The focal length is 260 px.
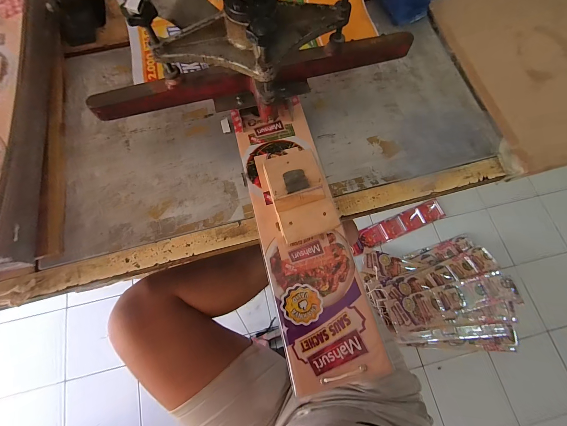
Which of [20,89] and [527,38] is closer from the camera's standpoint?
[20,89]

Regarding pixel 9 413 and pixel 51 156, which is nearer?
pixel 51 156

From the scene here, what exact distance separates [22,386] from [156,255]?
149.2 cm

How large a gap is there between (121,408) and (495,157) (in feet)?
5.14

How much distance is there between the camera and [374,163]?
0.43 m

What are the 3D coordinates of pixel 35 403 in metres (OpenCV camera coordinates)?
(-1.185, 0.909, 1.239)

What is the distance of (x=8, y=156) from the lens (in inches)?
14.43

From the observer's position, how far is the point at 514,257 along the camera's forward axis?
131.6cm

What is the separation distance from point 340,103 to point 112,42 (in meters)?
0.47

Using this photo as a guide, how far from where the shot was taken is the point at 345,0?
12.93 inches

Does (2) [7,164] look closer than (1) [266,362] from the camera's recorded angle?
Yes

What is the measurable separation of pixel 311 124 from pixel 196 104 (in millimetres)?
211

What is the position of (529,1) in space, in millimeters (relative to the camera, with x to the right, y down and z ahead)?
(494, -424, 520)

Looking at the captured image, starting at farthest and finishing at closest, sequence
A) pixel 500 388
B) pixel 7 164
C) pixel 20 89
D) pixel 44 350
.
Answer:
pixel 44 350 → pixel 500 388 → pixel 20 89 → pixel 7 164

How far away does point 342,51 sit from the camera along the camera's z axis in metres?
0.39

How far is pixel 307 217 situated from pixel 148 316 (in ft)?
1.12

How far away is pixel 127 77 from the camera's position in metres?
0.49

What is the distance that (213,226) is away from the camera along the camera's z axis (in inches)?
15.67

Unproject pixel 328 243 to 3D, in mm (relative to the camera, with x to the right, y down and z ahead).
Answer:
(67, 45, 385)

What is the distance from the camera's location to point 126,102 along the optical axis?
0.37 metres

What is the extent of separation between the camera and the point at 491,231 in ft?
4.53

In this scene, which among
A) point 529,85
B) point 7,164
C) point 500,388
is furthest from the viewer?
point 500,388

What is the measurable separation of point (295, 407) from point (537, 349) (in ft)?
4.35
